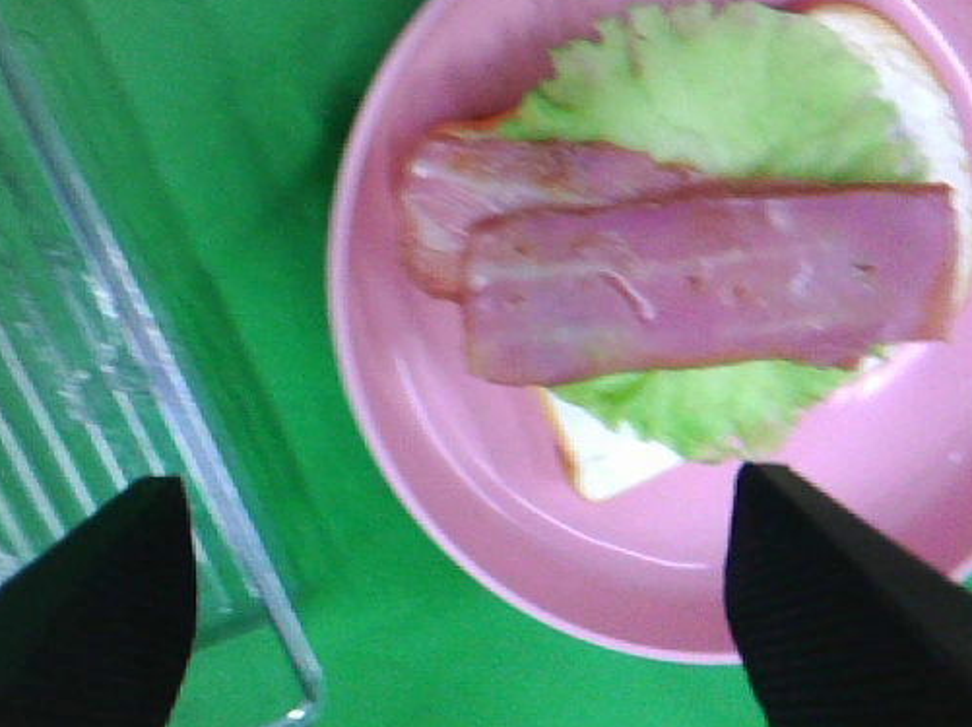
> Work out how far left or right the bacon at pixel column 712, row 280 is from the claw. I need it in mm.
67 to the right
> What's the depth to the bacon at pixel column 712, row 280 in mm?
243
